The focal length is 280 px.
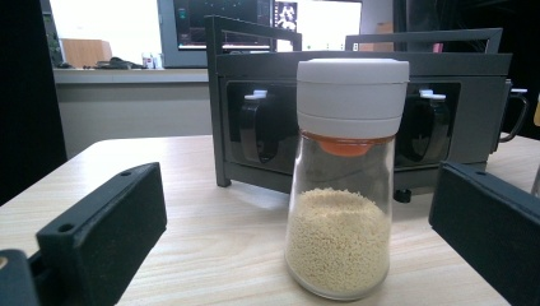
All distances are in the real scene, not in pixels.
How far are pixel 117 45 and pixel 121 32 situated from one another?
168 millimetres

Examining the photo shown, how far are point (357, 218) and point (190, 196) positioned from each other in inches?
8.14

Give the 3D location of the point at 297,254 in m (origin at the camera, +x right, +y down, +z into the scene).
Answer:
(0.017, 0.062, 0.170)

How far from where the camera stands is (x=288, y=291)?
169mm

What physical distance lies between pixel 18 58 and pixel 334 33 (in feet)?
5.61

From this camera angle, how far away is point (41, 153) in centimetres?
113.4

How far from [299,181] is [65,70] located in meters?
1.59

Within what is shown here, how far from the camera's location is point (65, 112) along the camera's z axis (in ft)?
4.69

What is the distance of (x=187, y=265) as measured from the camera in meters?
0.19

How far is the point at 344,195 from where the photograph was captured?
0.493 feet

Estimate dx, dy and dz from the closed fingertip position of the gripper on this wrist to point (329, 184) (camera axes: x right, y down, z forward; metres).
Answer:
(0.023, 0.009, 0.038)

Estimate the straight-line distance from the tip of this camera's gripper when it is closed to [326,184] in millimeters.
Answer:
45

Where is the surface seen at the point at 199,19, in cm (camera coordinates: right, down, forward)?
(-45.8, -86.8, 178.7)

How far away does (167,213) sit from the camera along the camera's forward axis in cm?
27.0

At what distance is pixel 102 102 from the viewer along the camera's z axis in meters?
1.46

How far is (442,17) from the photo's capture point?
1.39 metres

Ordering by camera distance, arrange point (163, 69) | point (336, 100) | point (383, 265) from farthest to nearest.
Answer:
point (163, 69) → point (383, 265) → point (336, 100)

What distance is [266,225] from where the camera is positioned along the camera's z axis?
248 mm

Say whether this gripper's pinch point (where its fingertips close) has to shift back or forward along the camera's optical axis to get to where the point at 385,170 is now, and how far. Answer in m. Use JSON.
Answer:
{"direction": "forward", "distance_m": 0.039}

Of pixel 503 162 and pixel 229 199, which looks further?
pixel 503 162

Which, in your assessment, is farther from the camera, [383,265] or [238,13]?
[238,13]

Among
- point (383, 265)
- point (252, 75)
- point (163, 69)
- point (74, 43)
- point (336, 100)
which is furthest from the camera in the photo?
point (74, 43)

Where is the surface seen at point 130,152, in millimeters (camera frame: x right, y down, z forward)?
(-244, -2, 482)

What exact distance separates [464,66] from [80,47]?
401.6 centimetres

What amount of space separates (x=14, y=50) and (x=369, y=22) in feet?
12.68

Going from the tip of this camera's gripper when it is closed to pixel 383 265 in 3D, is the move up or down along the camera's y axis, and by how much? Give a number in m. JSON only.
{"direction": "down", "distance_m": 0.061}

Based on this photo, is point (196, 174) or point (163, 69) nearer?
point (196, 174)
